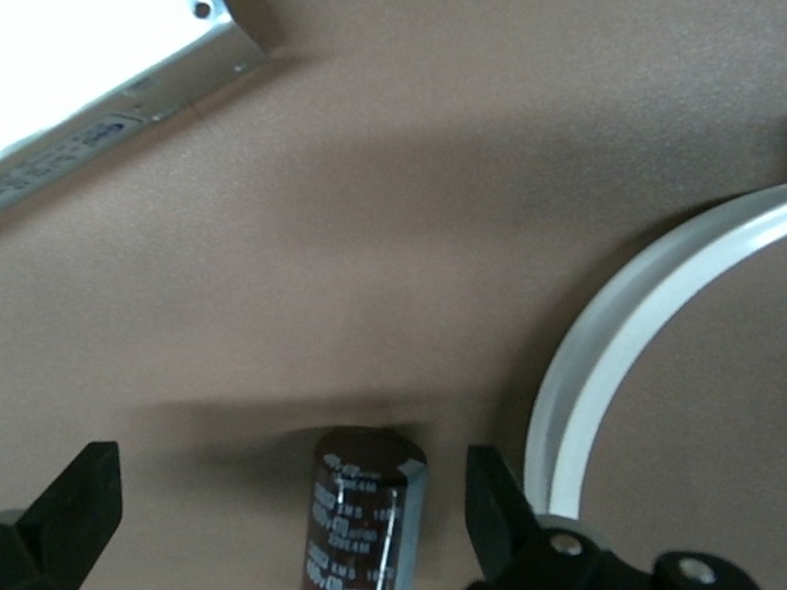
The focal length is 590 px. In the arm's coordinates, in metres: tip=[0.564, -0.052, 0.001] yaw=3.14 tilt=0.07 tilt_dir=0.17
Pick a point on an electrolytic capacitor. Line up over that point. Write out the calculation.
Electrolytic capacitor: pixel (359, 523)
Going straight down, the gripper lands at: (297, 462)
Error right in the picture ≈ 0.018 m
Error up in the picture ≈ -0.002 m
Picture right, in the arm's axes = (cos(yaw), sin(yaw)) = (cos(3.14), sin(3.14)) = (-1.000, 0.002)
Picture up, in the arm's axes = (-sin(yaw), cos(yaw)) = (-0.002, -1.000)
Move = error right * picture right + error up * picture up = 0.018 * (-1.000, 0.002) + (-0.002) * (-0.002, -1.000) = (-0.018, 0.002) m
Goal = tip + move = (0.564, -0.052) + (-0.018, 0.002) = (0.546, -0.050) m
Distance to move = sqrt((-0.018)^2 + 0.002^2) = 0.018 m
Lined up to begin with (within 0.02 m)? 0.018 < 0.02, so yes
